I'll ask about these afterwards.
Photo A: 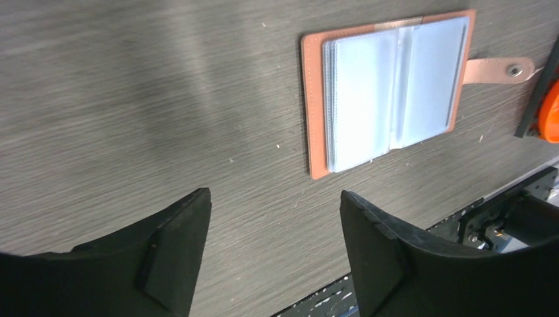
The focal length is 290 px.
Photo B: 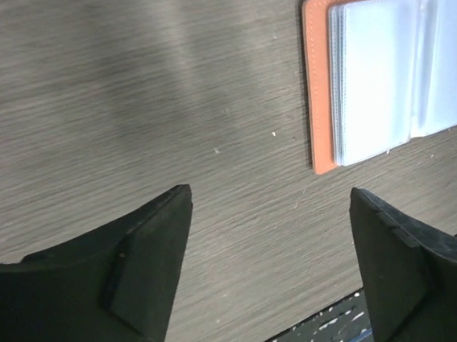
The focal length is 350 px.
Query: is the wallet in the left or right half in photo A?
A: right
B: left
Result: A
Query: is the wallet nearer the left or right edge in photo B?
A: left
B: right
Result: B
